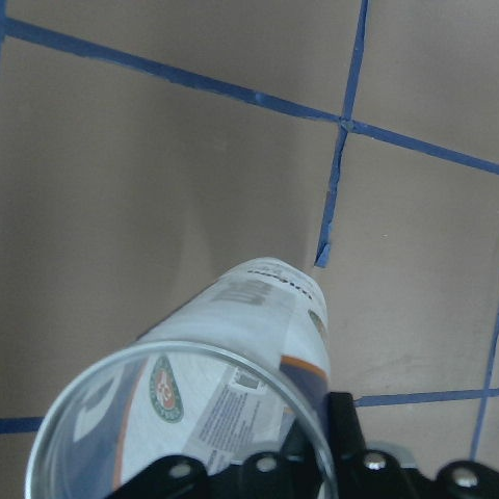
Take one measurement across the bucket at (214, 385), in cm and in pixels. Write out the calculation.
Actual size: about 8.3 cm
Edge pixels: (76, 379), (327, 377)
Size in the image = sqrt((327 - 76)^2 + (379 - 377)^2) = 251 px
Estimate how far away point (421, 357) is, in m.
0.472
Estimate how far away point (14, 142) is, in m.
0.280
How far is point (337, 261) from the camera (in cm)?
40.6
